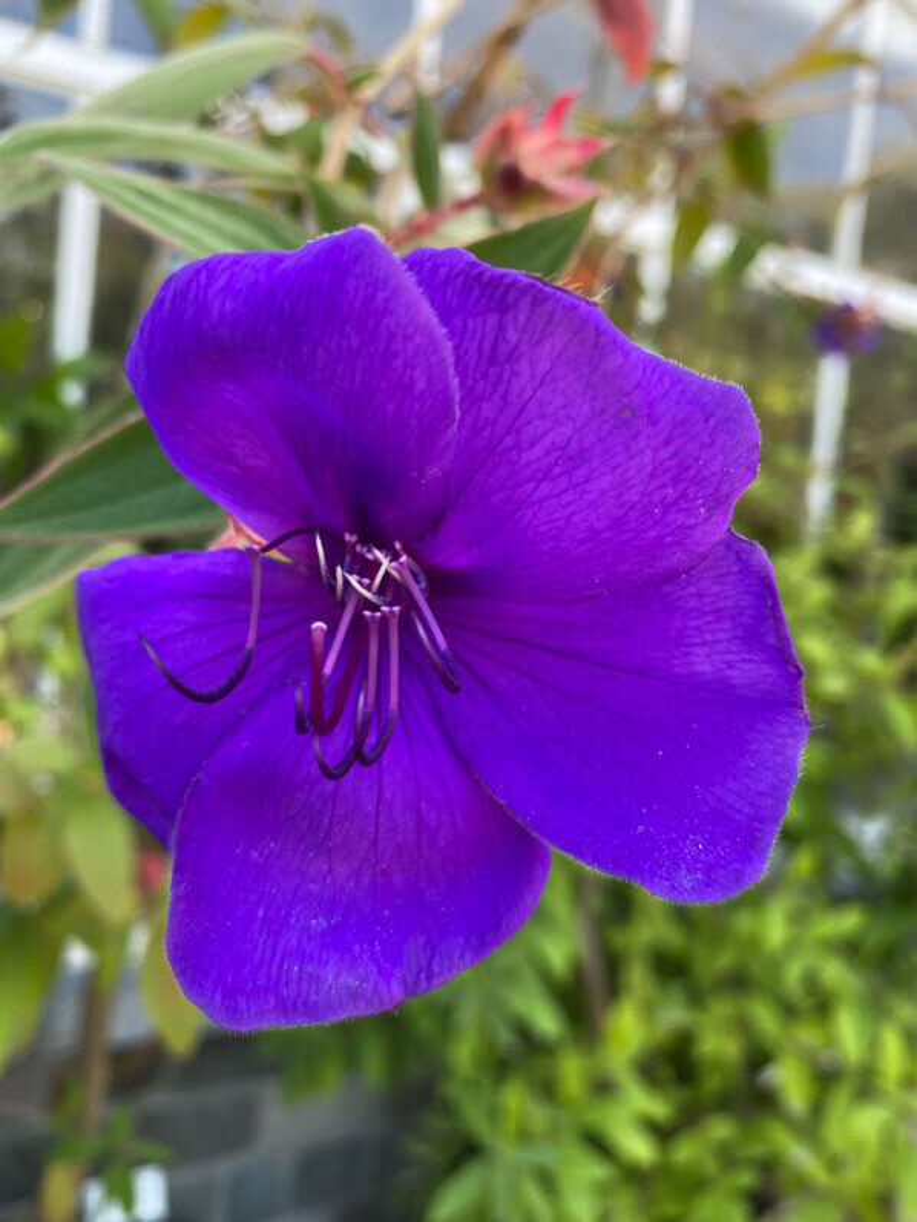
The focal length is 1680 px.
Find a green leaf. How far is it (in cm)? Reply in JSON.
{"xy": [184, 212], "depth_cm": 22.6}
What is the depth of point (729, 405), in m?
0.175
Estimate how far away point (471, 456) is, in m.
0.187
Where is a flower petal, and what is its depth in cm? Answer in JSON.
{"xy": [339, 874], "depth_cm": 19.4}
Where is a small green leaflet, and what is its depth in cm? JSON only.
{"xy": [537, 243], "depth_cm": 22.3}
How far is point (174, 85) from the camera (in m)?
0.253
